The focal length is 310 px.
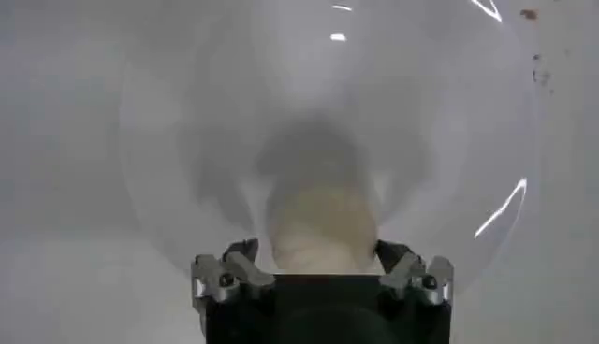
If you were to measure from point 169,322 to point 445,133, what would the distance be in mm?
279

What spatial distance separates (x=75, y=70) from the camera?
24.6 centimetres

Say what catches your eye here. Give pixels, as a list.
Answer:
- baozi (323, 224)

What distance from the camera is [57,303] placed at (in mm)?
242

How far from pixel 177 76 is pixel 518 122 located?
0.950ft

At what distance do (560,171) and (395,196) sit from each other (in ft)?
0.52

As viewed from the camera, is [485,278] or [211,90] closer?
[211,90]

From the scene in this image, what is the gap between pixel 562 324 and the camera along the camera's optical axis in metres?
0.30

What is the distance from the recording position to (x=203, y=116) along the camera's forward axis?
0.812 ft

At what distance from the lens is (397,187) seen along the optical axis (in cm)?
26.5

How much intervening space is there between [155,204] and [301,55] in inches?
6.58

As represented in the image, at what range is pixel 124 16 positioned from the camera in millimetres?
251

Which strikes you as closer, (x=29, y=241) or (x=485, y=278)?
(x=29, y=241)

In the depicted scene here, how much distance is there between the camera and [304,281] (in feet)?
0.46

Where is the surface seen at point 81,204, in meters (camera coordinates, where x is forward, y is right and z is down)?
(0.245, -0.177, 0.021)

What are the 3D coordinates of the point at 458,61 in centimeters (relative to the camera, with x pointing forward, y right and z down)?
(26.4, 13.3, -10.0)

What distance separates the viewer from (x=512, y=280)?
289 millimetres
